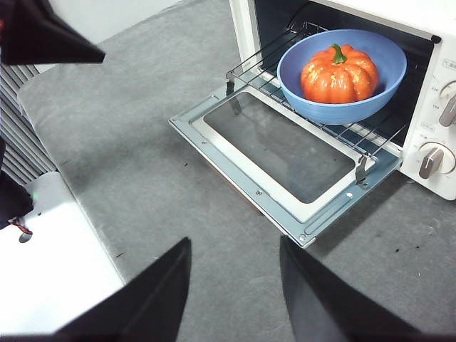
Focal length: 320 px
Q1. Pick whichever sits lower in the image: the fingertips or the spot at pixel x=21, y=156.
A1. The fingertips

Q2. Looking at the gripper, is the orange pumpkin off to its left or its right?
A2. Right

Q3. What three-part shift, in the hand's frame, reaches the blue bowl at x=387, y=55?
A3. Right 6.4 inches, up 2.4 inches, forward 10.3 inches

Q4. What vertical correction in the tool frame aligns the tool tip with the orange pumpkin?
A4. Up 1.7 inches

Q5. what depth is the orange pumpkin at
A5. About 13.2 inches

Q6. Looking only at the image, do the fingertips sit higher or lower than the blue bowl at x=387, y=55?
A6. Lower

